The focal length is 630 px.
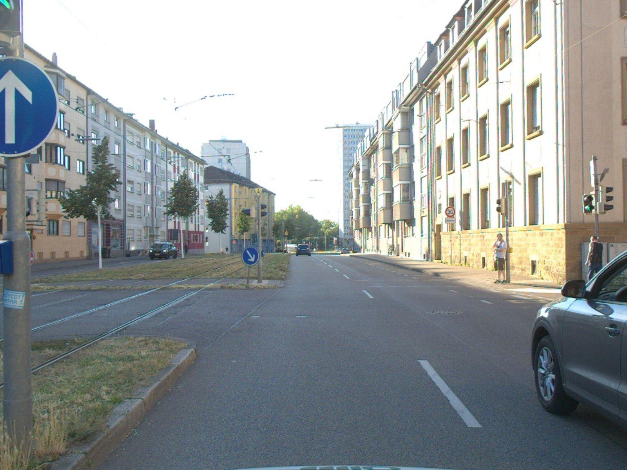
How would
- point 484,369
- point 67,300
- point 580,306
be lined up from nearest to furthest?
point 580,306 < point 484,369 < point 67,300

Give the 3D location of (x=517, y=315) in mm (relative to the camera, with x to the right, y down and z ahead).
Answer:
(4137, 1569, 12854)

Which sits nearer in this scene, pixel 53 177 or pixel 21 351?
pixel 21 351

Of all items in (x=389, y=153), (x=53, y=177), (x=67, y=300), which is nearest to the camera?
(x=67, y=300)

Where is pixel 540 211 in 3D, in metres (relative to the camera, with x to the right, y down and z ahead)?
(8.92, -0.87, 24.77)

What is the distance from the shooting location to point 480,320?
39.6ft

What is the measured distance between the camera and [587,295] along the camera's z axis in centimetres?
542

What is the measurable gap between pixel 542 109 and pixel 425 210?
68.7ft

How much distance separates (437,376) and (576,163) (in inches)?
671

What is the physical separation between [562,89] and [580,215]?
4.27 meters

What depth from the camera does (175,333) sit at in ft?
33.5

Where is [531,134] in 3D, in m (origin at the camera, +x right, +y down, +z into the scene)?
(8.72, -3.83, 25.22)

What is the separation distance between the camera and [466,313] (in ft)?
43.6

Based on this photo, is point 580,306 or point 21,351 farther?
point 21,351

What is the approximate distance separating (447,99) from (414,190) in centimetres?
1238

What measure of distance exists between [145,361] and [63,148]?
50.1 m

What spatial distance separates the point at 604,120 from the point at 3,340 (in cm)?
2002

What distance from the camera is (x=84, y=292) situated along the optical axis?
19020mm

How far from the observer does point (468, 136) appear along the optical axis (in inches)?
1325

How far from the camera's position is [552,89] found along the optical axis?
22.8 metres

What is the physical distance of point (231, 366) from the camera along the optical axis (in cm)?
758

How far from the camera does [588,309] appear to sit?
16.7 feet

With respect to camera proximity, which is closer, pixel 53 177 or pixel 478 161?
pixel 478 161
